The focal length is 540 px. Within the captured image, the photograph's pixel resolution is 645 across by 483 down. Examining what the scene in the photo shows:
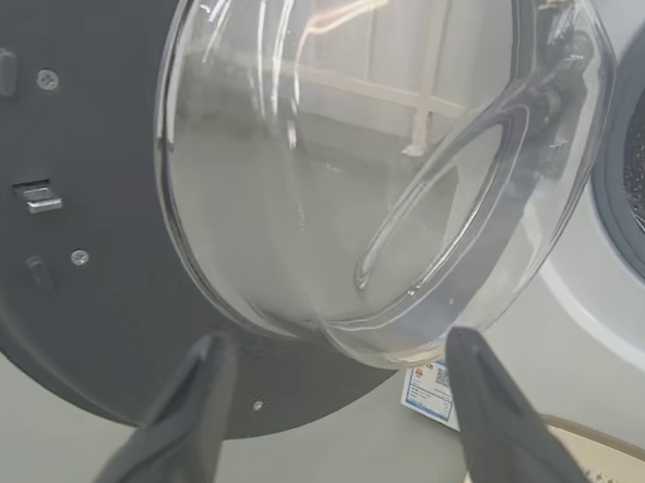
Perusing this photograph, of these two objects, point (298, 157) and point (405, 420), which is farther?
point (405, 420)

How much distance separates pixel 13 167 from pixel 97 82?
0.042m

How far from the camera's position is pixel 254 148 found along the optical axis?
9.07 inches

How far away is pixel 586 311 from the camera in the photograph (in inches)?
20.97

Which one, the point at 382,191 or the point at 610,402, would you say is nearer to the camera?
the point at 382,191

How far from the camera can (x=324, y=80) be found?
0.226 m

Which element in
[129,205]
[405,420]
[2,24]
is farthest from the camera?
[405,420]

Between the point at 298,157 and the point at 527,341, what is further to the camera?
the point at 527,341

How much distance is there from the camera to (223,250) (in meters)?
0.256

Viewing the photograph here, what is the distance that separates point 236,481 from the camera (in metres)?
0.613

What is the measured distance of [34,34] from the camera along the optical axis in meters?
0.179

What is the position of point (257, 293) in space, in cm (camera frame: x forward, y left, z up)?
(26.7, 3.2, -2.7)

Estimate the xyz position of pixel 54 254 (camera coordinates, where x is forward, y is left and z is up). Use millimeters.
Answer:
(209, 103, -6)

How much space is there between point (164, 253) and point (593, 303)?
45.5 cm

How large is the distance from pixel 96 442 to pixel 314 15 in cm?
59.8

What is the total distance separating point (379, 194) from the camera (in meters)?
0.258

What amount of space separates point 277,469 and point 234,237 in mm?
464

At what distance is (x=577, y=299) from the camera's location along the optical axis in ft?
1.753

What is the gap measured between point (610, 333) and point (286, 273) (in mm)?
418

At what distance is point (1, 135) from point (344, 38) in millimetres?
134

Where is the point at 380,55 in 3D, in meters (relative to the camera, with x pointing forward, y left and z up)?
(0.233, -0.026, 0.082)

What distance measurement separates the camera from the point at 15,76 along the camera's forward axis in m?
0.179

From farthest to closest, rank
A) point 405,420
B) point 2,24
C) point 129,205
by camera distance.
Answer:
1. point 405,420
2. point 129,205
3. point 2,24
